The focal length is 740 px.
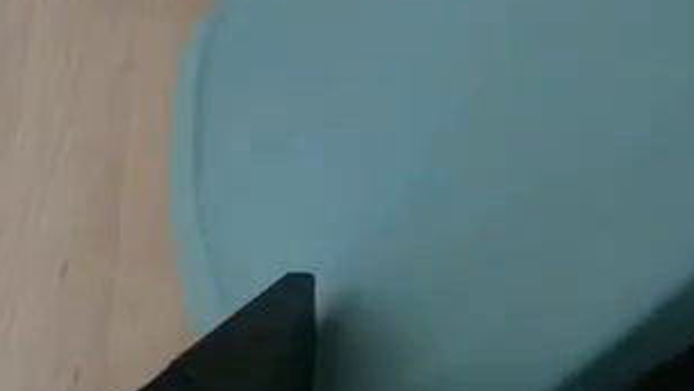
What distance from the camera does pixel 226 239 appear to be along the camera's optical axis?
17.6cm

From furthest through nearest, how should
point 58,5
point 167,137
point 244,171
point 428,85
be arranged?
point 58,5 → point 167,137 → point 244,171 → point 428,85

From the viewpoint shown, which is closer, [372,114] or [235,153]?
[372,114]

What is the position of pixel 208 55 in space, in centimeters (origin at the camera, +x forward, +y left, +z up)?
(20.1, 3.8, 3.8)

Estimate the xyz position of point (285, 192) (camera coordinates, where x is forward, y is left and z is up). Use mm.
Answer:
(168, 14, 1)

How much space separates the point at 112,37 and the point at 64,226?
0.058 metres

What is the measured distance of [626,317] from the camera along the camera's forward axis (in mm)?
87

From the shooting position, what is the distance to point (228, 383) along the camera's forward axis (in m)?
0.072

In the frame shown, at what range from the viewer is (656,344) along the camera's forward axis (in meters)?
0.081

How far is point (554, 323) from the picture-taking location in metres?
0.094

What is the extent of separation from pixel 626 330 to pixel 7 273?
0.185m

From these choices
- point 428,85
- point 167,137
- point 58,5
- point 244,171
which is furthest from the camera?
point 58,5

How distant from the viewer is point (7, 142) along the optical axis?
8.98 inches

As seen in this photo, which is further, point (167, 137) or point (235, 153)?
point (167, 137)

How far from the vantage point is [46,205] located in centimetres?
21.5

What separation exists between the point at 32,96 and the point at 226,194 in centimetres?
8.8

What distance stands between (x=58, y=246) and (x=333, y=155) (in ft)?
0.309

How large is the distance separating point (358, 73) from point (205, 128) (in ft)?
0.155

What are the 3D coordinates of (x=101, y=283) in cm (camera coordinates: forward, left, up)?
(20.1, 6.6, -2.4)

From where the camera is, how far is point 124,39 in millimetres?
219

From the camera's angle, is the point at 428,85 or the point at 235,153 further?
the point at 235,153

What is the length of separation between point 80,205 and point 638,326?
16.7 centimetres

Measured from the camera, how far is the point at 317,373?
110 mm
